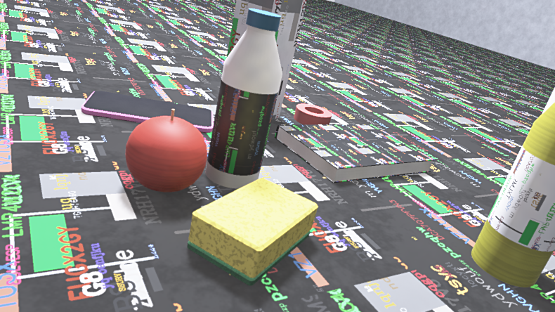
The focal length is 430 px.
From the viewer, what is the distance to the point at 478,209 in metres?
0.517

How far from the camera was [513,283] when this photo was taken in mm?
379

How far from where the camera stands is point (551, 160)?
0.342 metres

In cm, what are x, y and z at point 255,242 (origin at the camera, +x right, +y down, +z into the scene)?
(-1.5, 6.0, 29.6)

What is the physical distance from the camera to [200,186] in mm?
419

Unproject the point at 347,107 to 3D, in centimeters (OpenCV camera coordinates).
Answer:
(13.4, -9.2, 82.0)

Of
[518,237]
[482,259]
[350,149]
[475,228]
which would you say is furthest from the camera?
[350,149]

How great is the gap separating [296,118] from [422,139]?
233 mm

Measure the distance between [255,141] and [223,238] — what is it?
0.434 ft

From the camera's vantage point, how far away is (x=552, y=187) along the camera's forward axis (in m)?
0.345

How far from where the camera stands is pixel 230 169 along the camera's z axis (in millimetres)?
421

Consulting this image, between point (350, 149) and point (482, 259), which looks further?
point (350, 149)

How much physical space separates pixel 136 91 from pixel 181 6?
1108 mm

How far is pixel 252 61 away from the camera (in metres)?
0.384

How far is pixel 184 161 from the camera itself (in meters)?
0.365

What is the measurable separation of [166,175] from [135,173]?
28mm

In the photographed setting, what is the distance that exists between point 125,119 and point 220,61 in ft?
1.464

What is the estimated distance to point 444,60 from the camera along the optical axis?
2.047m

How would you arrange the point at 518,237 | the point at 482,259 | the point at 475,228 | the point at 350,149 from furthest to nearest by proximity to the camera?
the point at 350,149 > the point at 475,228 > the point at 482,259 > the point at 518,237

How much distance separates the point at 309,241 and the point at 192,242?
10.5 centimetres

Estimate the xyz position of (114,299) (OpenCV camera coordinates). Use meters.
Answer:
(-0.101, 0.088, 0.268)
